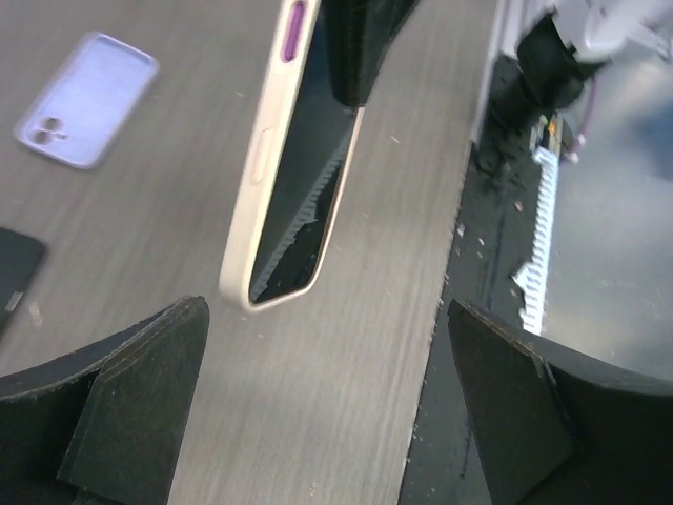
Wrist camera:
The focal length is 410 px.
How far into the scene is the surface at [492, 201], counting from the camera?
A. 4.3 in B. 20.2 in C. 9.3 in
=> B
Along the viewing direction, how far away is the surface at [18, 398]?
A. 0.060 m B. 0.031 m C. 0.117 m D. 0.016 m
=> A
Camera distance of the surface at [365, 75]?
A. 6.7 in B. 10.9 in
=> A
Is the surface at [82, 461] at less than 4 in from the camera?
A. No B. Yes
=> B
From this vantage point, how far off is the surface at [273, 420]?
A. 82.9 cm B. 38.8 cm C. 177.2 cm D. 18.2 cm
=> B
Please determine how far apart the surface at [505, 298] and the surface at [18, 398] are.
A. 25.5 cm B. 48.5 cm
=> B
